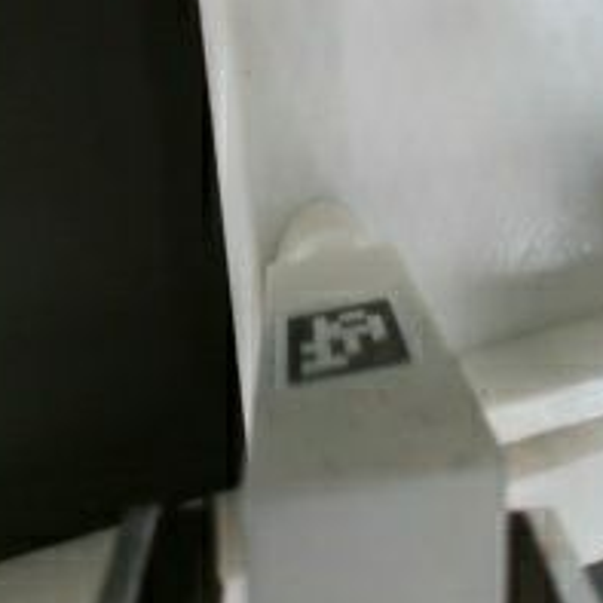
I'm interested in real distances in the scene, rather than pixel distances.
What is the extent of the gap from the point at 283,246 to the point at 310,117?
2.4 centimetres

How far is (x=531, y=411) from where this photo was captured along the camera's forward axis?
138 millimetres

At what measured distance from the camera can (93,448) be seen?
162mm

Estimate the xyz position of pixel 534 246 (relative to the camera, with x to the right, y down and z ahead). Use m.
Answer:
(0.076, -0.010, 0.158)

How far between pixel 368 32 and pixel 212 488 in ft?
0.323

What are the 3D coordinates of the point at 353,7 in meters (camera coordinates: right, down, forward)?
(0.016, -0.049, 0.144)

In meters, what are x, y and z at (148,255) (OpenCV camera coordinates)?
(-0.048, -0.008, 0.153)

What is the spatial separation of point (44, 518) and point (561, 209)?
18.0 cm

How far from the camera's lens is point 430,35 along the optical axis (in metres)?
0.146

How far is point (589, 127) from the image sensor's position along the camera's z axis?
153 millimetres

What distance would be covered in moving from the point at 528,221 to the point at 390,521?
115 mm

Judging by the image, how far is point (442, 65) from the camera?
0.148 metres

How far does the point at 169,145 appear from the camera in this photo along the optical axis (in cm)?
14.8

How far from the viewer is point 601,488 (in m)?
0.141

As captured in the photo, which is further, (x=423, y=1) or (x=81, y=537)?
(x=81, y=537)

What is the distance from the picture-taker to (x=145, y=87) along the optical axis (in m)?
0.145

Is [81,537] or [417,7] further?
[81,537]

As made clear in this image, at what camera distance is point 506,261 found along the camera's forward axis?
0.159 m

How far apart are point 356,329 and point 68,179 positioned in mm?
106

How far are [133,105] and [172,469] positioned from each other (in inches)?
2.69
